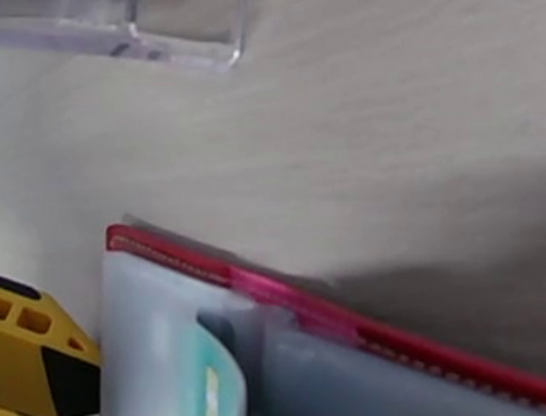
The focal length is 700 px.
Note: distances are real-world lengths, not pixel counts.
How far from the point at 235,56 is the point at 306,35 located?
2.2 centimetres

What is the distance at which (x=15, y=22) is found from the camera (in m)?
0.096

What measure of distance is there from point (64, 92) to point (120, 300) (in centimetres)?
9.2

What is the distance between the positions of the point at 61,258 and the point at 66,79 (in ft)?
0.199

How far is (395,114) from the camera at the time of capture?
0.100 m

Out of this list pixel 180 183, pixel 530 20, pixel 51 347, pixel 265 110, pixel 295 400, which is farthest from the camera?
pixel 51 347

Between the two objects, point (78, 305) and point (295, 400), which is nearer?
point (295, 400)

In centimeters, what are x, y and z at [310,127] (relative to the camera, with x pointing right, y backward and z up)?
(0.6, -11.7, 1.4)

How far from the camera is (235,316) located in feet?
0.403

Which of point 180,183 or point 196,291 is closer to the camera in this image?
point 196,291

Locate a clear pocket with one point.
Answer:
(217, 385)

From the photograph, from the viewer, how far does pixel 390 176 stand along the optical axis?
0.333ft

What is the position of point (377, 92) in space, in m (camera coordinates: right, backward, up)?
(0.016, -0.103, 0.017)

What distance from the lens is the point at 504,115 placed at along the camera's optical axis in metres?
0.084

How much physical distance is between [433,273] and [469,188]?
13mm

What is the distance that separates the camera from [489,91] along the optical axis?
8.5 centimetres

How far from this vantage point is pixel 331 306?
0.111 meters

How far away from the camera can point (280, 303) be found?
120 millimetres
